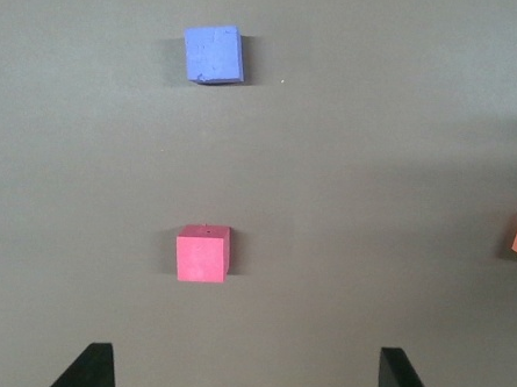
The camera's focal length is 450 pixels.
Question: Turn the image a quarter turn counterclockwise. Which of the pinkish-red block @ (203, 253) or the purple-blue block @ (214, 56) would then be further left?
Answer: the purple-blue block

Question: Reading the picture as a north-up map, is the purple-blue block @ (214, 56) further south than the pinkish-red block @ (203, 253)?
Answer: no

